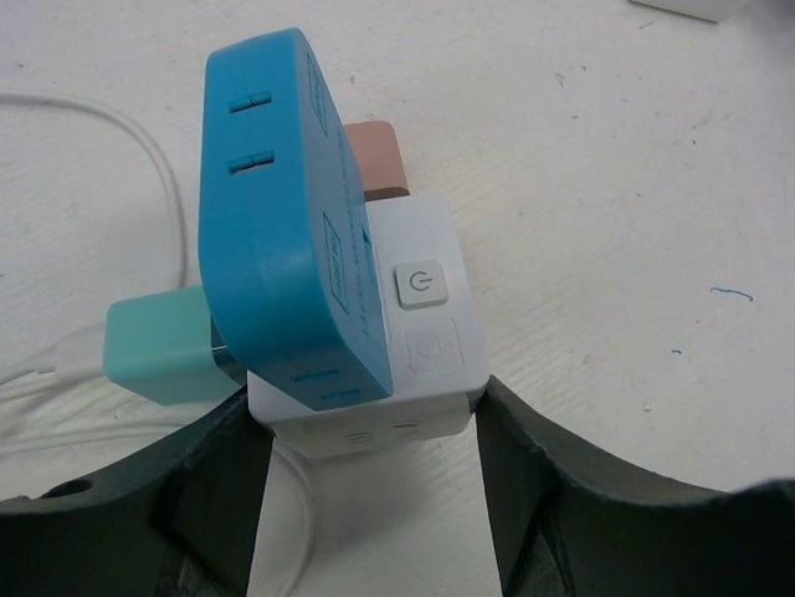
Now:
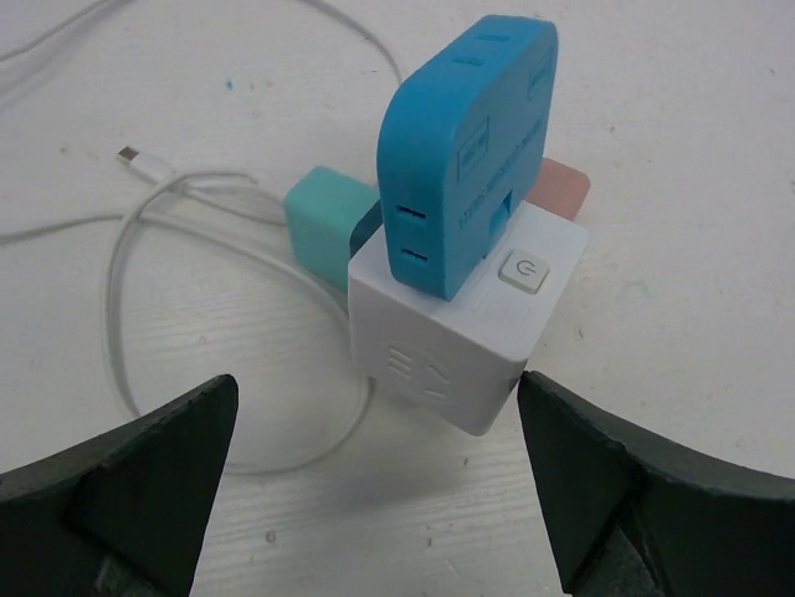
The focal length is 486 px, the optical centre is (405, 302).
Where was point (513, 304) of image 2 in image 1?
moved
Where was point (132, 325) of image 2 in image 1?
out of view
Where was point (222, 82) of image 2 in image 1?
out of view
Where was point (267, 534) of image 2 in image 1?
out of view
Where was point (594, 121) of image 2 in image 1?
[328, 77]
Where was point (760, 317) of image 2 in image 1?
[568, 224]
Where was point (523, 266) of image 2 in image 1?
moved
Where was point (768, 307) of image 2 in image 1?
[572, 211]
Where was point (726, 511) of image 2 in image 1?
on the gripper
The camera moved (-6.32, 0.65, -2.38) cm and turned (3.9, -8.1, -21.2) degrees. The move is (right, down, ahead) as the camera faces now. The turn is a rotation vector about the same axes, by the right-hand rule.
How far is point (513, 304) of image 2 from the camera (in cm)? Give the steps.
In image 1: it moved, so can't triangulate
Depth ≈ 13.1 cm
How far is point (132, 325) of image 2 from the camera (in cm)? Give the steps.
In image 1: out of view, so can't triangulate
Depth ≈ 20.3 cm
